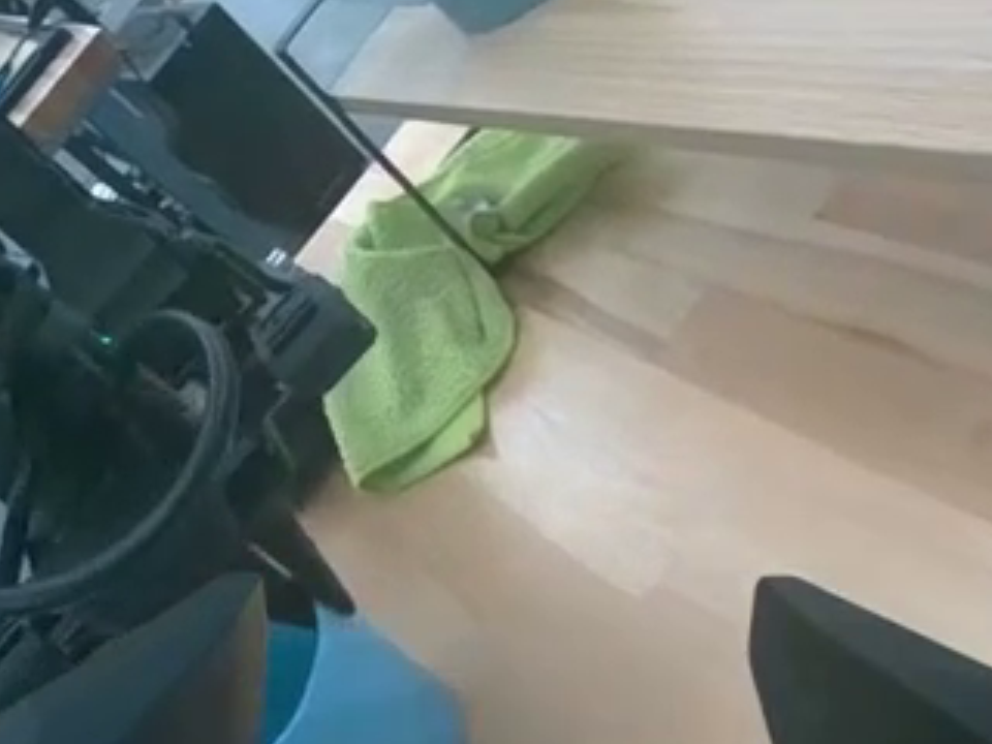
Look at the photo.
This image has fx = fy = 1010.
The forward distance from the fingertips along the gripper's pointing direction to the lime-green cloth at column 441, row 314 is 0.438 m.
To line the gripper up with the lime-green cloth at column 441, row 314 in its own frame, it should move 0.009 m left and 0.067 m down.
